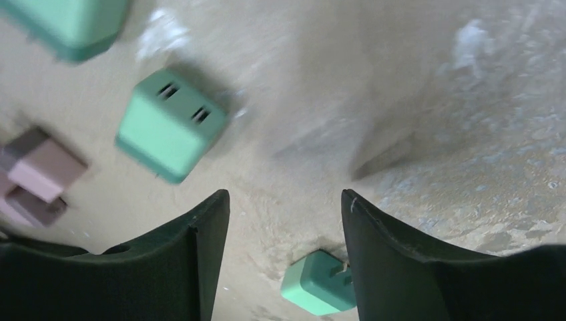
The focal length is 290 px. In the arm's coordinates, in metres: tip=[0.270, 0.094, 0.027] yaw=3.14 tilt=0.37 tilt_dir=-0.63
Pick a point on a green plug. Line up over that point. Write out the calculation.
Green plug: at (173, 122)
Going straight down, the gripper lands at: (295, 172)
Gap right in the picture ≈ -0.048 m
Gap up in the picture ≈ 0.041 m
Picture right, in the arm's axes = (cos(yaw), sin(yaw)) = (cos(3.14), sin(3.14)) = (-1.000, 0.002)
Picture up, in the arm's axes = (-sin(yaw), cos(yaw)) = (-0.002, -1.000)
Move = gap right · picture right + gap up · picture up = -0.048 · (-1.000, 0.002) + 0.041 · (-0.002, -1.000) = (0.048, -0.041) m
Goal = tip + move = (0.270, 0.094) + (0.048, -0.041) = (0.318, 0.053) m
Length of the move = √(0.048² + (-0.041)²) = 0.063 m
Already lined up (within 0.02 m)? 0.063 ≥ 0.02, so no
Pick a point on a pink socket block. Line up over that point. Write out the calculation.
Pink socket block: at (48, 170)
Going straight down, the gripper lands at: (295, 172)
Gap right in the picture ≈ -0.172 m
Gap up in the picture ≈ -0.021 m
Picture right, in the arm's axes = (cos(yaw), sin(yaw)) = (cos(3.14), sin(3.14)) = (-1.000, 0.002)
Picture up, in the arm's axes = (-sin(yaw), cos(yaw)) = (-0.002, -1.000)
Move = gap right · picture right + gap up · picture up = -0.172 · (-1.000, 0.002) + (-0.021) · (-0.002, -1.000) = (0.172, 0.021) m
Goal = tip + move = (0.270, 0.094) + (0.172, 0.021) = (0.442, 0.115) m
Length of the move = √(0.172² + 0.021²) = 0.173 m
Already lined up (within 0.02 m)? 0.173 ≥ 0.02, so no
